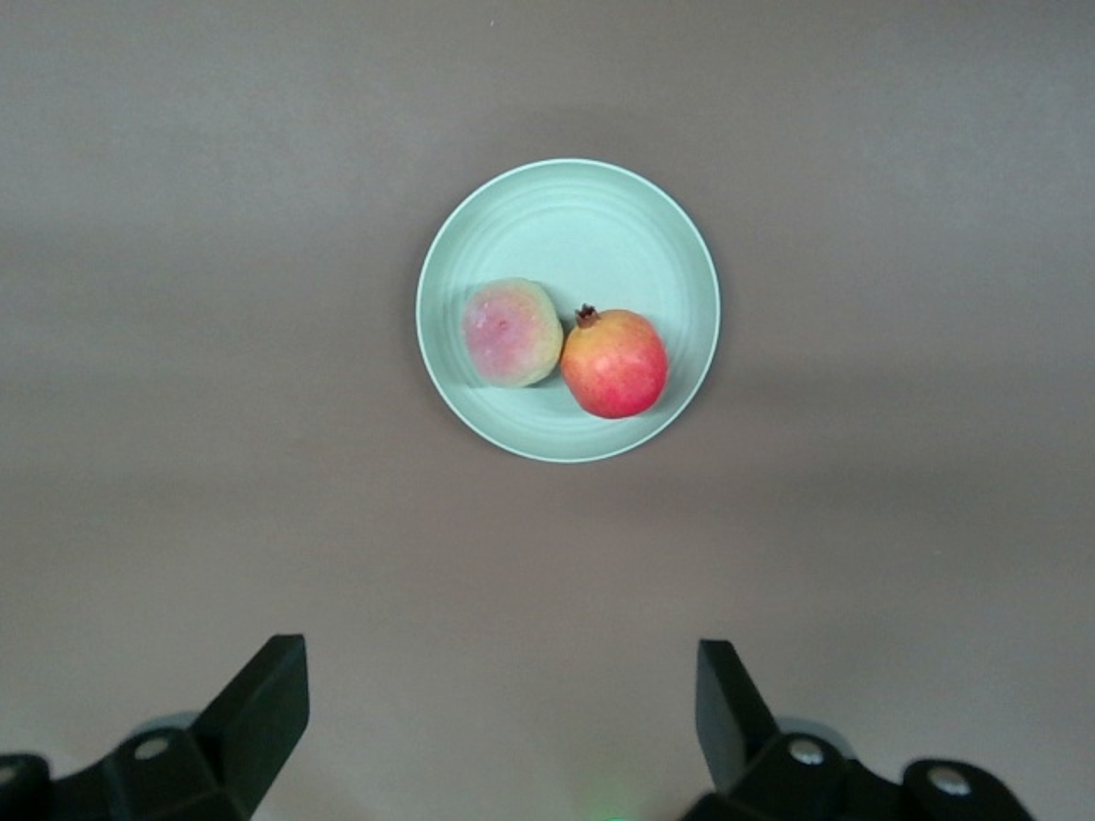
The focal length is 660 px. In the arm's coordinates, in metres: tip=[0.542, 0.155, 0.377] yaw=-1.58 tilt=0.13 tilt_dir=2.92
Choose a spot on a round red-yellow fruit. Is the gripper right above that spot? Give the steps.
Round red-yellow fruit: pixel (613, 363)
Going straight down, the gripper lands at: (545, 378)
Gap right in the picture ≈ 0.048 m
Gap up in the picture ≈ 0.022 m
Picture right, in the arm's axes = (cos(yaw), sin(yaw)) = (cos(-1.58), sin(-1.58)) = (-0.009, -1.000)
Picture up, in the arm's axes = (-sin(yaw), cos(yaw)) = (1.000, -0.009)
Move = gap right · picture right + gap up · picture up = 0.048 · (-0.009, -1.000) + 0.022 · (1.000, -0.009) = (0.022, -0.048) m
Goal = tip + move = (0.542, 0.155) + (0.022, -0.048) = (0.564, 0.107) m
Distance to move = √(0.022² + (-0.048)²) = 0.053 m
Lined up (within 0.02 m)? 0.053 ≥ 0.02, so no
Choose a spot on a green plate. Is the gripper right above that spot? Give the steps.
Green plate: pixel (575, 226)
Going straight down, the gripper lands at: (545, 378)
Gap right in the picture ≈ 0.024 m
Gap up in the picture ≈ 0.115 m
Picture right, in the arm's axes = (cos(yaw), sin(yaw)) = (cos(-1.58), sin(-1.58)) = (-0.009, -1.000)
Picture up, in the arm's axes = (-sin(yaw), cos(yaw)) = (1.000, -0.009)
Move = gap right · picture right + gap up · picture up = 0.024 · (-0.009, -1.000) + 0.115 · (1.000, -0.009) = (0.115, -0.025) m
Goal = tip + move = (0.542, 0.155) + (0.115, -0.025) = (0.657, 0.130) m
Distance to move = √(0.115² + (-0.025)²) = 0.118 m
Lined up (within 0.02 m)? 0.118 ≥ 0.02, so no
